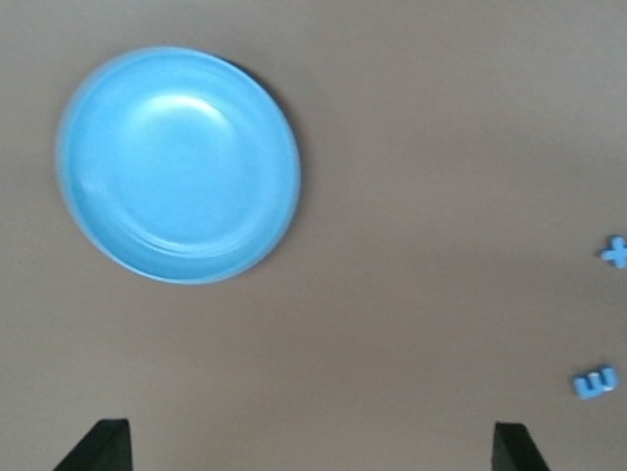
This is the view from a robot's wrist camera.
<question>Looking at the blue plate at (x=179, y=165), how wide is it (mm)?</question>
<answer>203 mm</answer>
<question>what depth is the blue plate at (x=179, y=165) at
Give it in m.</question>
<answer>0.53 m</answer>
